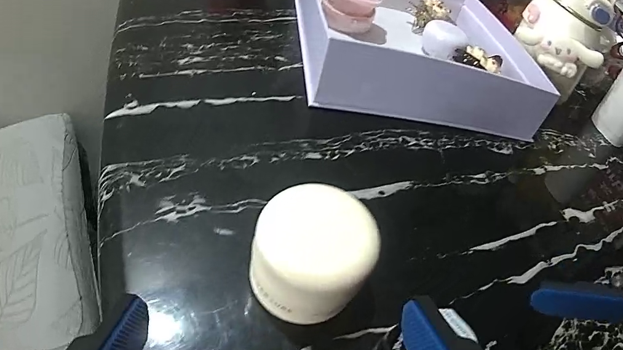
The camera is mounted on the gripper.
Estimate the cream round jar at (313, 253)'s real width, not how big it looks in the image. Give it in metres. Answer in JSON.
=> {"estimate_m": 0.051}
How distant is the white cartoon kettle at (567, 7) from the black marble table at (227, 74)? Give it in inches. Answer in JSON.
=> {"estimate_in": 13.9}
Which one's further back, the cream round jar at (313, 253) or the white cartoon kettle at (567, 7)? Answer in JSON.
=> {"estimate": "white cartoon kettle"}
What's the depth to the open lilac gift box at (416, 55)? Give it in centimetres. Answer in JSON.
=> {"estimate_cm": 24.1}
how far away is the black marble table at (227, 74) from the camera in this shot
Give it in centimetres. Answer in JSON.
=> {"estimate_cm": 29.1}
